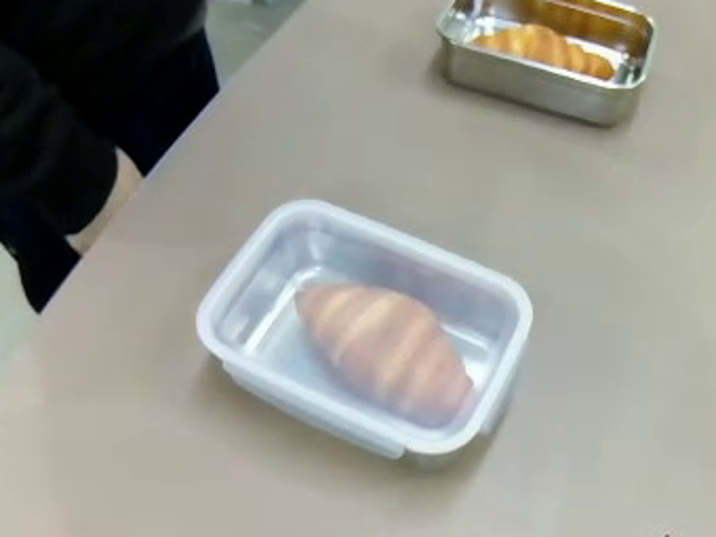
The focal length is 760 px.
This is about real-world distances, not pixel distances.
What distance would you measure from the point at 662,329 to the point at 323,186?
28.5 cm

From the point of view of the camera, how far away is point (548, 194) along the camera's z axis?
0.598 m

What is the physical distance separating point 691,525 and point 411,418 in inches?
7.66

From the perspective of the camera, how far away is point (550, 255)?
0.563m

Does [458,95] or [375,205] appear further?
[458,95]

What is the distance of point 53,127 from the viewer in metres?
0.535

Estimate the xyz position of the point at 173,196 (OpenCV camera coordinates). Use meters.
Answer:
(-0.151, -0.060, 0.613)

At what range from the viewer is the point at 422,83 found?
681mm

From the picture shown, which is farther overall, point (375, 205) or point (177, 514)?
point (375, 205)

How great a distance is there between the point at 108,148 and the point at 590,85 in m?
0.398

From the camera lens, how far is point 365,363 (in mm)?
468

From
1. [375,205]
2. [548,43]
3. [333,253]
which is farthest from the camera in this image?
[548,43]

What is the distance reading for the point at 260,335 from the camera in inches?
20.95

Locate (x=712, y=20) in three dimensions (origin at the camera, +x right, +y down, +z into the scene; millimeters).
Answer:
(378, -281, 745)

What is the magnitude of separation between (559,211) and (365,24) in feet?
0.960

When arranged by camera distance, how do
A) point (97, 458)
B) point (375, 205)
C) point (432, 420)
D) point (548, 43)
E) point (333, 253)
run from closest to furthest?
1. point (432, 420)
2. point (97, 458)
3. point (333, 253)
4. point (375, 205)
5. point (548, 43)

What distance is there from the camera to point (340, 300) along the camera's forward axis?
50.2 cm

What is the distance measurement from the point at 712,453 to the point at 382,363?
0.231m

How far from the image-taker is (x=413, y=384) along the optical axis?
1.491 ft

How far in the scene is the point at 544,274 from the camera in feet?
1.813

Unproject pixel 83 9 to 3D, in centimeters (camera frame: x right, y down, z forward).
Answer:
(-22.5, -21.3, 57.6)

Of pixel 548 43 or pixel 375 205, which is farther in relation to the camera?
pixel 548 43

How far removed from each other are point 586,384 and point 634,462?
0.210ft
